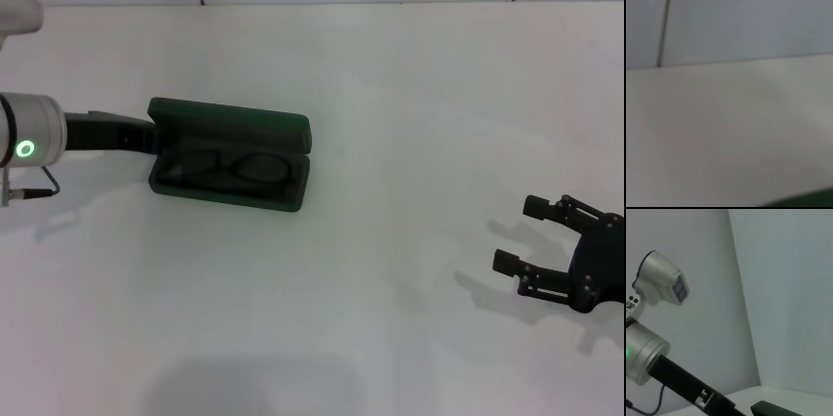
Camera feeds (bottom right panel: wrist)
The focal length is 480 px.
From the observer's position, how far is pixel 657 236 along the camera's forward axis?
882mm

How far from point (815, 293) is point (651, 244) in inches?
12.38

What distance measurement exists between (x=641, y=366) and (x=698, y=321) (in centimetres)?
45.7

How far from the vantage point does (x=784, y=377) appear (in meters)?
0.886

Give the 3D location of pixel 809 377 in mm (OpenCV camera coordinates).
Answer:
(140, 112, 818)

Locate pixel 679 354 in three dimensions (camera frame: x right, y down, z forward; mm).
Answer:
(-93, 79, 905)

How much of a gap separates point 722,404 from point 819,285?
0.337 meters

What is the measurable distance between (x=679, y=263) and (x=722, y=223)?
124 millimetres

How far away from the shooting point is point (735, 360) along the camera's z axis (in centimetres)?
96.7

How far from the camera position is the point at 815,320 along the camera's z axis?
77.3 centimetres

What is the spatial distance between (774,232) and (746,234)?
89mm

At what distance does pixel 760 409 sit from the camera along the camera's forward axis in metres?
0.476

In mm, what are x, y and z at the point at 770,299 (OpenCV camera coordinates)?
(75, -23, 873)

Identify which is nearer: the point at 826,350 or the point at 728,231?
the point at 826,350

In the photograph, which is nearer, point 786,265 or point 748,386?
point 786,265

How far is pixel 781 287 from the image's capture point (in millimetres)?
835

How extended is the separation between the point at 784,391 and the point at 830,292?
24.5cm

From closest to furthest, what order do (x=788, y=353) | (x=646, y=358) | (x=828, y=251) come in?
(x=646, y=358), (x=828, y=251), (x=788, y=353)

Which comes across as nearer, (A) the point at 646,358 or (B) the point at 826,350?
(A) the point at 646,358

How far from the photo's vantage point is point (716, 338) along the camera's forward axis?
0.945 meters

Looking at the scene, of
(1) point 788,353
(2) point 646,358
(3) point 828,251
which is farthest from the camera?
(1) point 788,353

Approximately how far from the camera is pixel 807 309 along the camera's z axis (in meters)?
0.784

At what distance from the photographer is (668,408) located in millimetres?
893
